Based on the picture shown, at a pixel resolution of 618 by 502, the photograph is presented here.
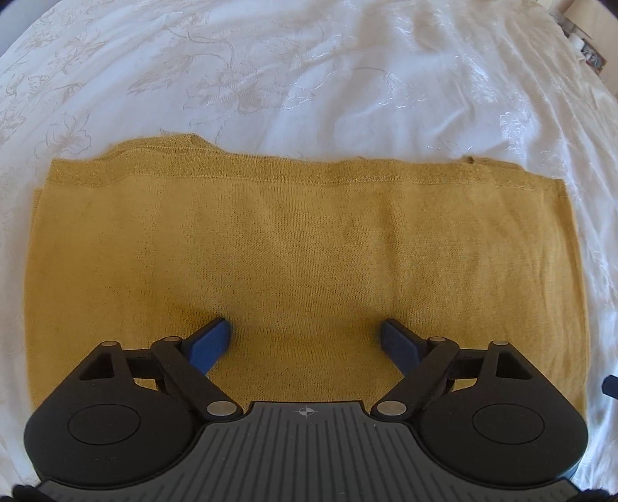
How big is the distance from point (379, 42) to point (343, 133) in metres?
0.15

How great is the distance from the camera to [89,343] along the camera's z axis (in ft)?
0.39

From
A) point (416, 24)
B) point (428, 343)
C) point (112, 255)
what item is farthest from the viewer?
point (416, 24)

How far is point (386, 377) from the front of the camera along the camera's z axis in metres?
0.13

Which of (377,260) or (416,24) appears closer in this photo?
(377,260)

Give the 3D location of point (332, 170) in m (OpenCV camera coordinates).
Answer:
(0.016, -0.051, 0.164)

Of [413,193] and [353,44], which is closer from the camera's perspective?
[413,193]

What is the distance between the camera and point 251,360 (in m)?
0.13

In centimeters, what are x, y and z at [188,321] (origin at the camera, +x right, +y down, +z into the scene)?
(-5.7, 3.2, 12.9)

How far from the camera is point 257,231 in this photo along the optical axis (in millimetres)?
145

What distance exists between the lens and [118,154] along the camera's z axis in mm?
153

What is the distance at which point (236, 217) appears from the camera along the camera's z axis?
0.15 meters

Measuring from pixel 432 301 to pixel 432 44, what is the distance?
0.29m

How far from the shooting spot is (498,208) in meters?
0.16

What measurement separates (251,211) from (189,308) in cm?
6.0

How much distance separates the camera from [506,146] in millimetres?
190

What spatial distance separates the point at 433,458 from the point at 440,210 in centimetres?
14.6

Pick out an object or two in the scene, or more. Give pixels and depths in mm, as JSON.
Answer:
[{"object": "mustard-yellow knitted garment", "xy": [301, 239], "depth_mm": 146}, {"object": "white bedspread", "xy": [309, 77], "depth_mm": 192}]
